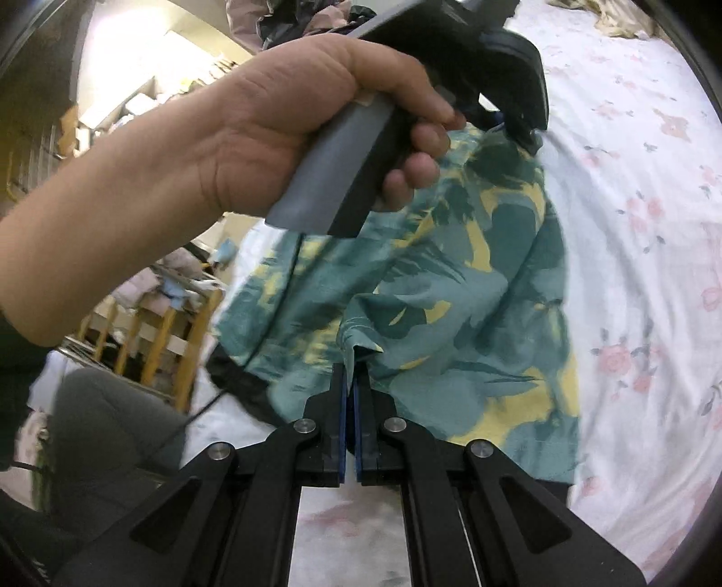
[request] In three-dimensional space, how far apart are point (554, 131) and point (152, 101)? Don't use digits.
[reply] One hundred thirty-six inches
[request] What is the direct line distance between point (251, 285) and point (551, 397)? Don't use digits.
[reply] Sixteen inches
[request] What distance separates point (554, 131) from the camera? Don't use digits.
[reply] Eight inches
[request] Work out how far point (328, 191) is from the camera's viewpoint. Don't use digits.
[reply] Four inches
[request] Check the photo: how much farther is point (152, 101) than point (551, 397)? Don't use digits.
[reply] Sixty-six inches
